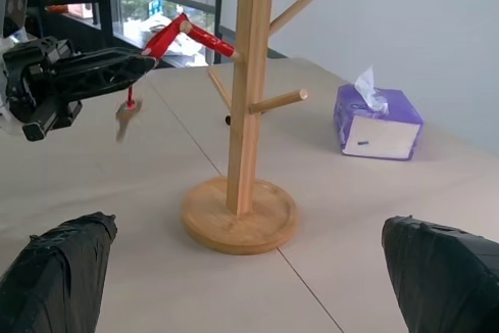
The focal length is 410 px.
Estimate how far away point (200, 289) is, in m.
0.351
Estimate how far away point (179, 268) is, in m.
0.372
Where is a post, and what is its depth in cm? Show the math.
Pixel: (242, 127)
Opposite edges: (234, 81), (263, 83)
Size in the image = √((263 − 234)² + (83 − 81)²) = 29 px
Actual size ≈ 2.5 cm
Distance from the camera = focal length × actual size / size in the image = 410 × 2.5 / 29 = 35.3 cm
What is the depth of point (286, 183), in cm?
49.0
